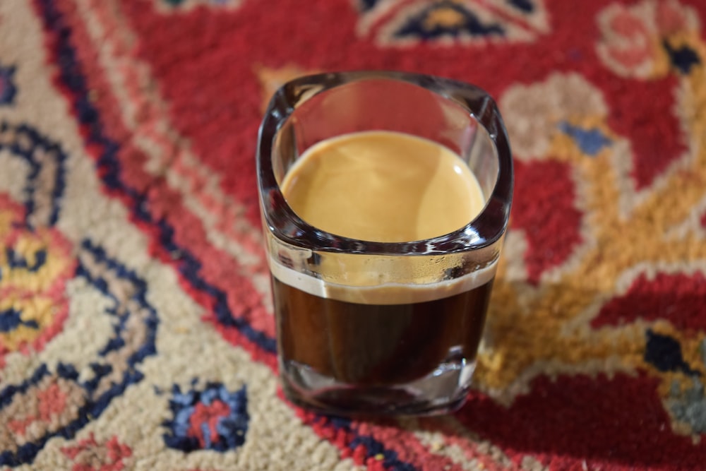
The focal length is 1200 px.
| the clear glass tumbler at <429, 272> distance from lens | 248 millimeters |
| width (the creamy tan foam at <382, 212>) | 43 millimeters |
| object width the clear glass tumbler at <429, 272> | 52 millimeters |
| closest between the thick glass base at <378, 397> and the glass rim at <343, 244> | The glass rim |
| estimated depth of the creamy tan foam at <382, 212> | 270 millimeters |
